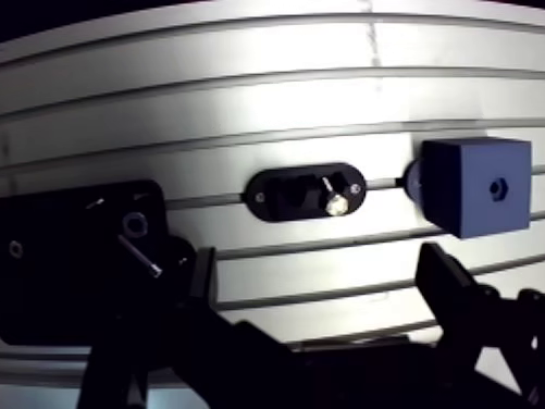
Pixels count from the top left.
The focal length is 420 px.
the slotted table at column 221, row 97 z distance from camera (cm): 33.8
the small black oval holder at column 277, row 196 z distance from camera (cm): 34.2
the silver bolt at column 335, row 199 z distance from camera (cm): 31.1
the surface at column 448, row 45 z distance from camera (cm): 34.4
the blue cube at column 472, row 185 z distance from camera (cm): 29.8
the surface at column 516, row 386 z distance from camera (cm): 40.7
